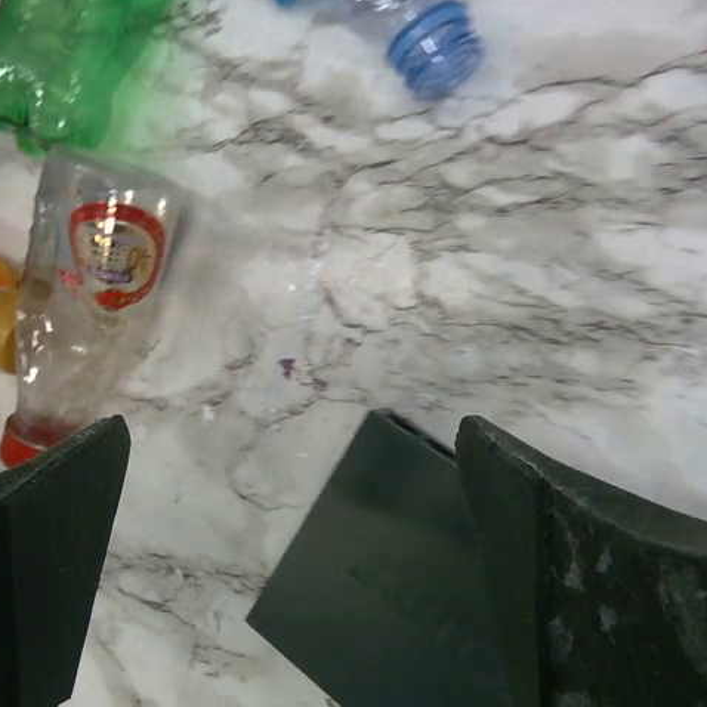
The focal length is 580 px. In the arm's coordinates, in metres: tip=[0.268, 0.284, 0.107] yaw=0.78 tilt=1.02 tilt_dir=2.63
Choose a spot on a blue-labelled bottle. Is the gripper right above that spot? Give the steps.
Blue-labelled bottle: at (428, 34)
Where the gripper would land: (373, 425)
Gap right in the picture ≈ 0.027 m
Gap up in the picture ≈ 0.137 m
Picture right, in the arm's axes = (cos(yaw), sin(yaw)) = (cos(0.78), sin(0.78)) = (0.711, 0.703)
Picture up, in the arm's axes = (-sin(yaw), cos(yaw)) = (-0.703, 0.711)
Move = gap right × picture right + gap up × picture up = 0.027 × (0.711, 0.703) + 0.137 × (-0.703, 0.711) = (-0.077, 0.116) m
Goal = tip + move = (0.268, 0.284) + (-0.077, 0.116) = (0.191, 0.400) m
Length of the move = √((-0.077)² + 0.116²) = 0.139 m
Lined up (within 0.02 m)? 0.139 ≥ 0.02, so no
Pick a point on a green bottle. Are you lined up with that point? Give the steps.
Green bottle: at (46, 70)
Where the gripper would land: (373, 425)
Gap right in the picture ≈ -0.124 m
Gap up in the picture ≈ 0.146 m
Picture right, in the arm's axes = (cos(yaw), sin(yaw)) = (cos(0.78), sin(0.78)) = (0.711, 0.703)
Picture up, in the arm's axes = (-sin(yaw), cos(yaw)) = (-0.703, 0.711)
Move = gap right × picture right + gap up × picture up = -0.124 × (0.711, 0.703) + 0.146 × (-0.703, 0.711) = (-0.191, 0.017) m
Goal = tip + move = (0.268, 0.284) + (-0.191, 0.017) = (0.077, 0.301) m
Length of the move = √((-0.191)² + 0.017²) = 0.192 m
Lined up (within 0.02 m)? 0.192 ≥ 0.02, so no
